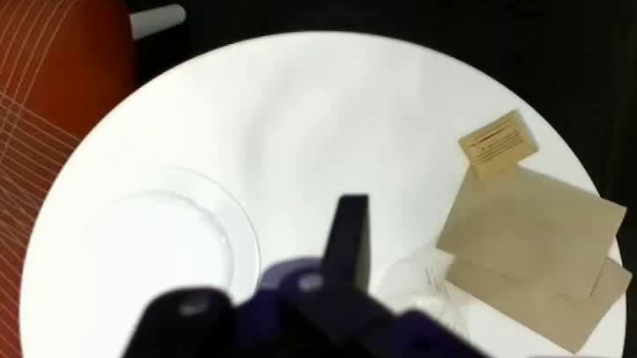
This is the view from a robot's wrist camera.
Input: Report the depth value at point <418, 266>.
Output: 64.5cm
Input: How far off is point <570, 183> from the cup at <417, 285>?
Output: 18.6cm
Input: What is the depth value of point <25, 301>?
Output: 67.3cm
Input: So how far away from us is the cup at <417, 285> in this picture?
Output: 64.9cm
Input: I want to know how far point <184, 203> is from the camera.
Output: 64.3cm
